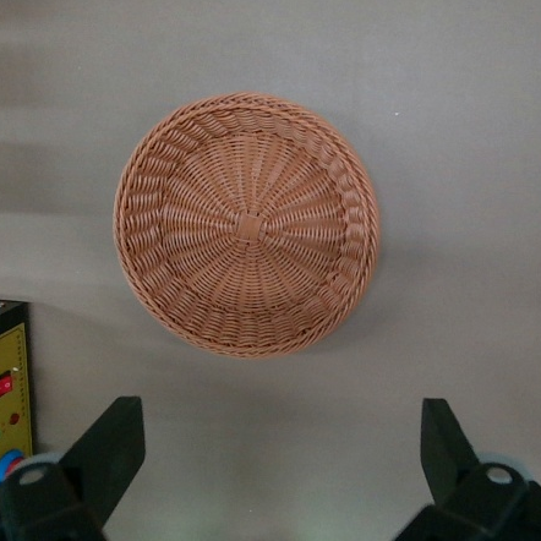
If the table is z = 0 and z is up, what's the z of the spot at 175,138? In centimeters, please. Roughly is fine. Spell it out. four centimetres
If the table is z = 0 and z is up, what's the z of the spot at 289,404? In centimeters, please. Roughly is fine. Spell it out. zero centimetres
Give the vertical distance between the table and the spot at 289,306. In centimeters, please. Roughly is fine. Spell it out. two centimetres
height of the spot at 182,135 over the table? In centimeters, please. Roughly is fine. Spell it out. three centimetres
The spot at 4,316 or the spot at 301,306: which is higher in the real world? the spot at 4,316
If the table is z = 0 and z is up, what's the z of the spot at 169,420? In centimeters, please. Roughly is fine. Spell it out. zero centimetres
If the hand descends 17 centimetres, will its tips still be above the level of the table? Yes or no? yes
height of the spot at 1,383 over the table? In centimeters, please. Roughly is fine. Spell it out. six centimetres
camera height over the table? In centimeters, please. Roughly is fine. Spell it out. fifty-six centimetres
